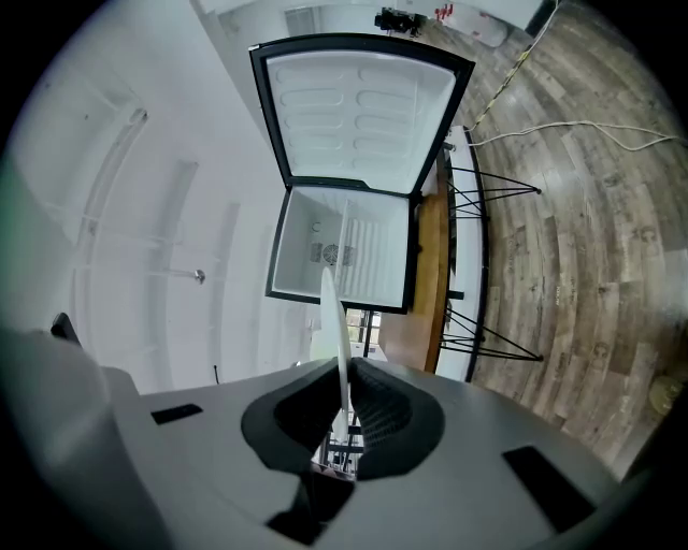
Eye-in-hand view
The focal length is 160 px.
| the spot at <436, 392> depth from viewpoint | 6 cm |
| the wooden table seen at <430, 270> distance from viewpoint | 51 cm |
| the spot at <487, 275> distance from lens | 118 cm |
| the spot at <337, 177> z-depth | 63 cm |
| Distance (the wooden table seen at <430, 270>, the spot at <213, 158>) | 352 cm |
| extra depth of the spot at <213, 158> over the spot at <472, 250> | 56 cm |
